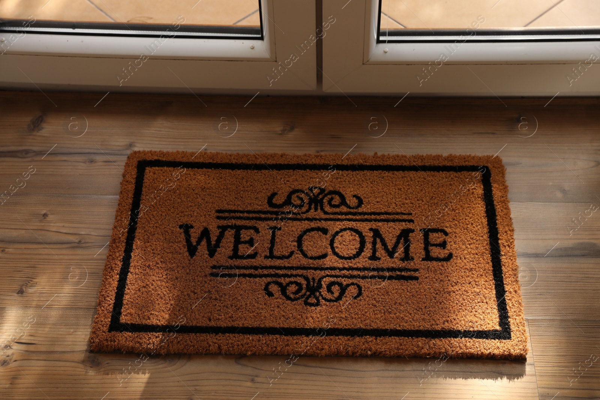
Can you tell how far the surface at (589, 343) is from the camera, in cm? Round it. ~110 cm
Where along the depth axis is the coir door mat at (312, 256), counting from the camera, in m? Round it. ~1.16 m
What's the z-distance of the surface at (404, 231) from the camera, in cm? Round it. ~118 cm
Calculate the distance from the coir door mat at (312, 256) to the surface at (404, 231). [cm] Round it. ~18 cm
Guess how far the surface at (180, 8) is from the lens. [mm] ~1209 mm
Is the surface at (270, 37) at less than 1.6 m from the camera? Yes
